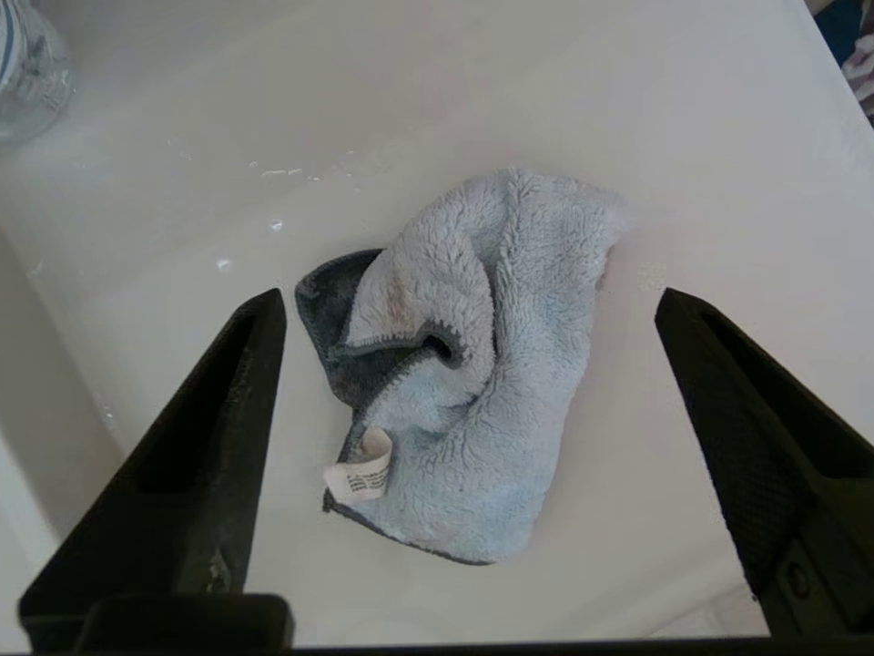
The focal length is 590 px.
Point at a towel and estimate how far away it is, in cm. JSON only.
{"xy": [447, 317], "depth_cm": 18.4}
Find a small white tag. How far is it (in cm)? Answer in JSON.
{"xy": [354, 479], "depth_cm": 23.2}
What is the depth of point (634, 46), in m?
0.273
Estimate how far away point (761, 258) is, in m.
0.269
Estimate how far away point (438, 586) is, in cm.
27.5
